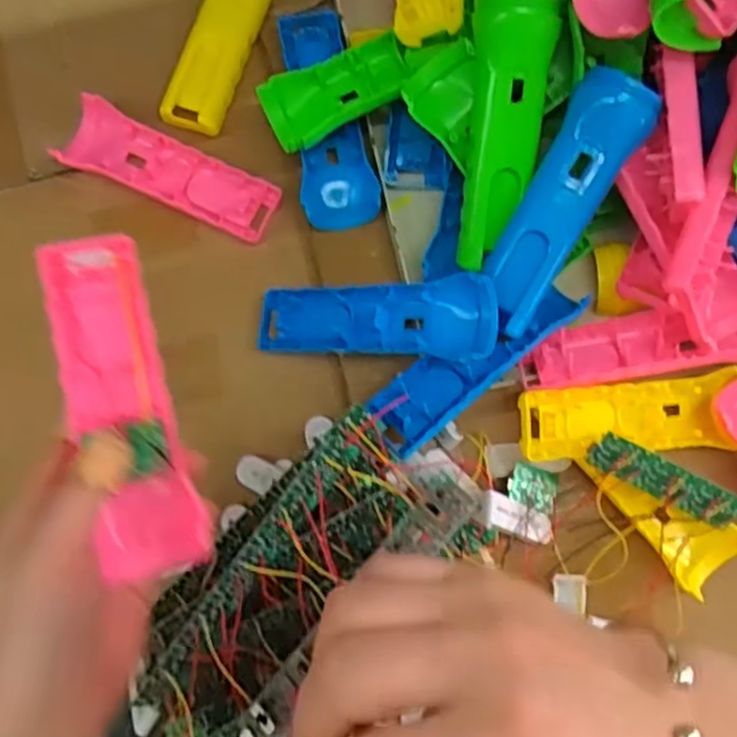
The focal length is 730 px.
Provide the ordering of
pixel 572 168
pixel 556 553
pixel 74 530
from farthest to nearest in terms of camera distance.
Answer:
pixel 556 553
pixel 572 168
pixel 74 530

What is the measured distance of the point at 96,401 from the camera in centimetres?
32.7

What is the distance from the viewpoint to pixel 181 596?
417 mm

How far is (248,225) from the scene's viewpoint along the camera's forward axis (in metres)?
0.499

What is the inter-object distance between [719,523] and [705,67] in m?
0.274

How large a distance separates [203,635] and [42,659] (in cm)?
11.9

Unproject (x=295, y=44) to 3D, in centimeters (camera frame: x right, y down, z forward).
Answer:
(-4.9, -22.0, 50.0)

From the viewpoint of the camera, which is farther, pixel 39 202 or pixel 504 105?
pixel 39 202

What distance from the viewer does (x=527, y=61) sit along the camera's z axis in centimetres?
41.0

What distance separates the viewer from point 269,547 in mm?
385

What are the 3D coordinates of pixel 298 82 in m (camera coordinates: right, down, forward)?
(-0.043, -0.179, 0.459)

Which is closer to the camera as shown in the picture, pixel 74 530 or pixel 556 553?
pixel 74 530

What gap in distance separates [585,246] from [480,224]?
8.4cm

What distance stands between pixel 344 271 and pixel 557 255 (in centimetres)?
14.7

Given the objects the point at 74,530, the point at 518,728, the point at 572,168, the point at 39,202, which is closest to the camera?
the point at 518,728

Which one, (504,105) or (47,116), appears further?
(47,116)

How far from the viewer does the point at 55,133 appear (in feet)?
1.729

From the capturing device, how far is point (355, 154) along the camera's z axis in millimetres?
485

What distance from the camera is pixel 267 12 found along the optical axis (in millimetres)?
514

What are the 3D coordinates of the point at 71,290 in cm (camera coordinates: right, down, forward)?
(-13.4, -3.5, 33.5)

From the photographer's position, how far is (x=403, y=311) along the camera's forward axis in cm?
44.7

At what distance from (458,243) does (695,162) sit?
14.1 centimetres

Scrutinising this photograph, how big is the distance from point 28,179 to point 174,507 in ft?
1.036
